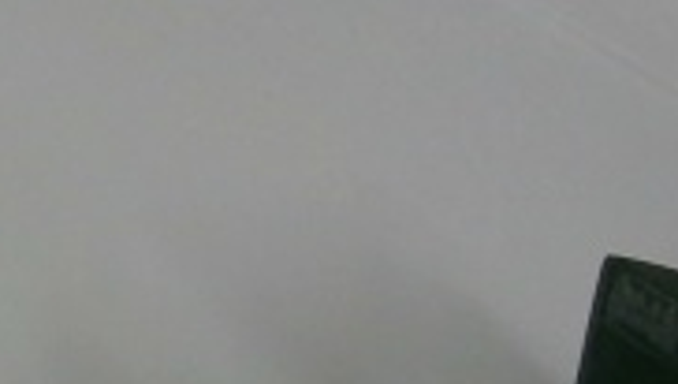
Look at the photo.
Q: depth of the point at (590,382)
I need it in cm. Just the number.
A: 9.7
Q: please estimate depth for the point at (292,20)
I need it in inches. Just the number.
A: 9.3
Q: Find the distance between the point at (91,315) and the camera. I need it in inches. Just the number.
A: 6.5
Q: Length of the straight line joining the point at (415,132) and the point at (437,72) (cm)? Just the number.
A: 2.4
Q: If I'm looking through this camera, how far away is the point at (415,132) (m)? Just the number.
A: 0.208
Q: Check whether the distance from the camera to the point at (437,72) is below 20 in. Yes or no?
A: Yes
